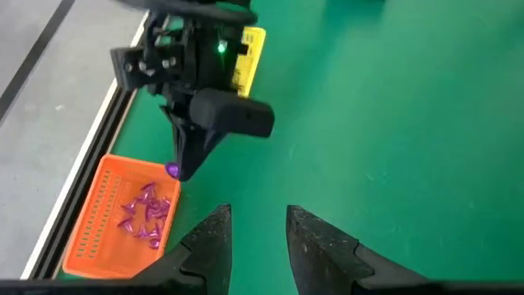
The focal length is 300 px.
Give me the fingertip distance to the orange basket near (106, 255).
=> 0.363 meters.
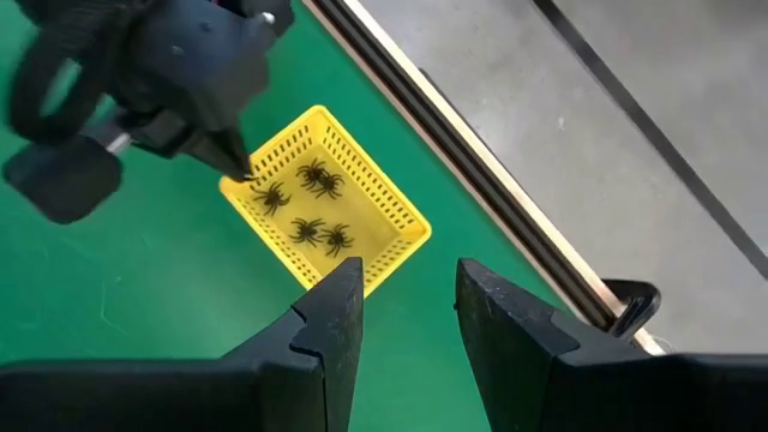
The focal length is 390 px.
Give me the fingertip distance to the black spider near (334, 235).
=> 0.277 meters.
